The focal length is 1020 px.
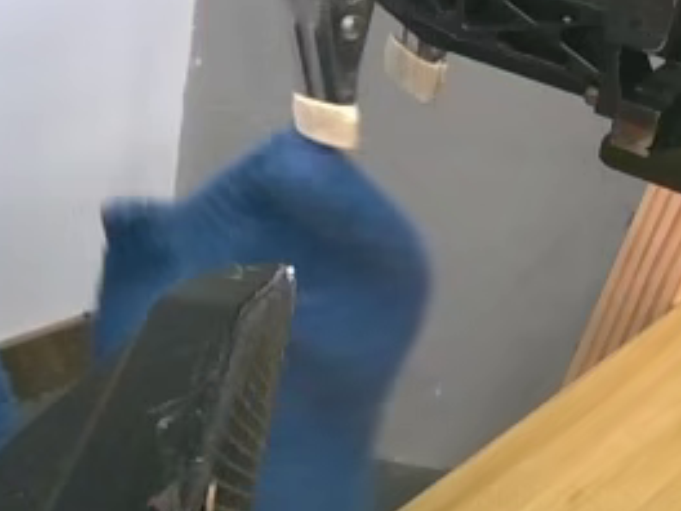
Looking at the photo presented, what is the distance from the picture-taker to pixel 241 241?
0.237 metres

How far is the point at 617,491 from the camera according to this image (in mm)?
430

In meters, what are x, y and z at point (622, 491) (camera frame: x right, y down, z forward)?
(0.122, 0.103, 0.429)

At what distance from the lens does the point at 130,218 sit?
0.816ft

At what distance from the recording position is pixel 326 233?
8.91 inches

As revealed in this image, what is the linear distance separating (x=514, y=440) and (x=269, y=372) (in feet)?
1.248

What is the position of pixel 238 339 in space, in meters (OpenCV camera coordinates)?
(-0.008, 0.007, 0.081)

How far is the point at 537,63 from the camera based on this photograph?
0.204 meters

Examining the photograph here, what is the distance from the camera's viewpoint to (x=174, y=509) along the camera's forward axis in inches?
2.51

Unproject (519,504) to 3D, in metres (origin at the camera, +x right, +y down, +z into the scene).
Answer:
(0.075, 0.106, 0.425)

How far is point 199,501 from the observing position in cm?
6.7

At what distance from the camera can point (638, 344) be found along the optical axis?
515 millimetres

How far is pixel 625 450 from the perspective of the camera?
0.450m
